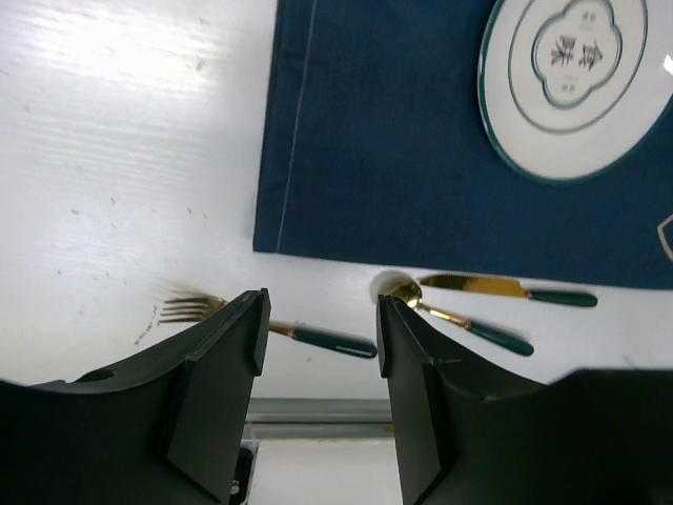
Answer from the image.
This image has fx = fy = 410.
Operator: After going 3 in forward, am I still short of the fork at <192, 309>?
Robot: yes
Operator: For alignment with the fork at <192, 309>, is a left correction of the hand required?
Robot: yes
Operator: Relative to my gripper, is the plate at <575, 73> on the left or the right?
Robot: right
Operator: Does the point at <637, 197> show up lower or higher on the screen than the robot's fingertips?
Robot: higher
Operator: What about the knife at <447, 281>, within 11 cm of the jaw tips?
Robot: no
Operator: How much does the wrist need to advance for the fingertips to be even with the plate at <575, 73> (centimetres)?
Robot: approximately 23.1 cm
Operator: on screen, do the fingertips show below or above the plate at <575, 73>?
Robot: below
